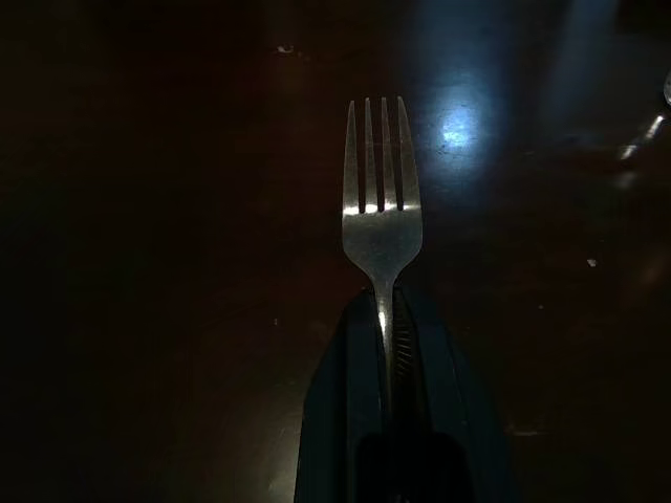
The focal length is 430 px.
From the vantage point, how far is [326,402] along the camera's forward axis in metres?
0.073

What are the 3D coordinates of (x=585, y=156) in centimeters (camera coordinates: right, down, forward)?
(12.8, -4.7, 21.3)

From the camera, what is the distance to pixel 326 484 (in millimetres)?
62

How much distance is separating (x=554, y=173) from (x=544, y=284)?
6.7 centimetres

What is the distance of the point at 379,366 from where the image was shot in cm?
7.7

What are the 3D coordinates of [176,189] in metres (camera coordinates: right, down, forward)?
(-0.081, -0.030, 0.218)

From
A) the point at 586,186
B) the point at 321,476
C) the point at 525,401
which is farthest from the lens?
the point at 586,186

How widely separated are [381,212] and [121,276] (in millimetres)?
125

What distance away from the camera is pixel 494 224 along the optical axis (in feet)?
0.632

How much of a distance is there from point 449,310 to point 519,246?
47 millimetres

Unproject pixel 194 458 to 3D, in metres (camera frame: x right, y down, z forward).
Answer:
(-0.046, 0.069, 0.137)

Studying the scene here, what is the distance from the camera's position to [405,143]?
147 millimetres

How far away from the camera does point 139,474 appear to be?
0.135m

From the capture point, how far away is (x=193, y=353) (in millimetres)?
160

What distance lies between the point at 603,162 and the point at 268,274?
0.174 meters

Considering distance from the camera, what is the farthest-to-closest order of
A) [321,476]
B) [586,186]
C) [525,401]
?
[586,186] → [525,401] → [321,476]

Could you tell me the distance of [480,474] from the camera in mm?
63

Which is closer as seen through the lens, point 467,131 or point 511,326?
point 511,326

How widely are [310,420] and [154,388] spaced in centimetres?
10.3

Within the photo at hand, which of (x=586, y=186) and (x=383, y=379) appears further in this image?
(x=586, y=186)

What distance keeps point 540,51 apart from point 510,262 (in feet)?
0.570

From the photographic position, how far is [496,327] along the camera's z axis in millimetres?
163

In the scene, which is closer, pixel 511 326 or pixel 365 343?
pixel 365 343
